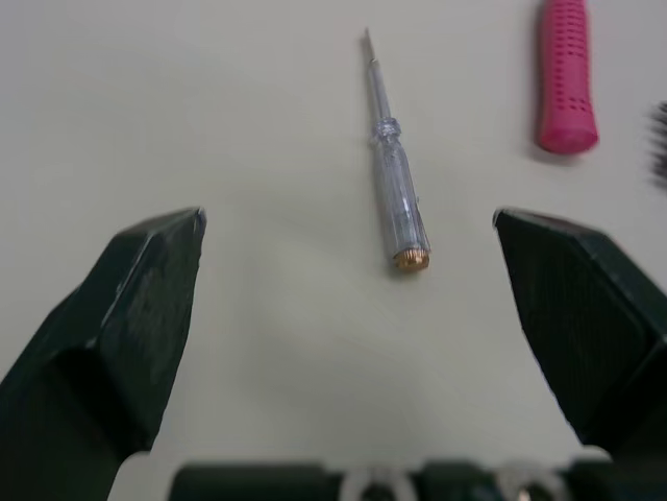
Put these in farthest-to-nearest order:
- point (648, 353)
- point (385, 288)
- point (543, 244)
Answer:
point (385, 288)
point (543, 244)
point (648, 353)

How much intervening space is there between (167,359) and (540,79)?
203mm

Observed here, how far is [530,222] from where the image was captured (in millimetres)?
81

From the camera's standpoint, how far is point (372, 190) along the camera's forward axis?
167 mm

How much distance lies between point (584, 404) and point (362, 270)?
0.302 feet

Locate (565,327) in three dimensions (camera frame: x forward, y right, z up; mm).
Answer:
(70, 40, -13)

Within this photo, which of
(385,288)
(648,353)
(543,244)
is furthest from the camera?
(385,288)

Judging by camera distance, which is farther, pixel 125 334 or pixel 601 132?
pixel 601 132

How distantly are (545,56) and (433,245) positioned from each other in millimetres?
115

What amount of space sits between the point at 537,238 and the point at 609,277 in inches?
0.75

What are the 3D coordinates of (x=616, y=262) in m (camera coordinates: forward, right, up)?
(0.063, 0.044, -0.002)

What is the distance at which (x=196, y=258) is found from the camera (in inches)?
3.68

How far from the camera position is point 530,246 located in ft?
0.266

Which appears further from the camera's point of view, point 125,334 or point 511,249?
point 511,249

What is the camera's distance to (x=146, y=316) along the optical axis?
6.4cm

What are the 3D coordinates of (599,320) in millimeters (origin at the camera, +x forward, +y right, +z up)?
(62, 40, -11)

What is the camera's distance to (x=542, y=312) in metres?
0.077

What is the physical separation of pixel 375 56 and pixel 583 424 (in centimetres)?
17.9

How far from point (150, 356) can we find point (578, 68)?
8.11 inches

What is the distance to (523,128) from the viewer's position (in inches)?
7.17

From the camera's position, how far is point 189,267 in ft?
0.285

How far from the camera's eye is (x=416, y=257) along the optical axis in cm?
14.2
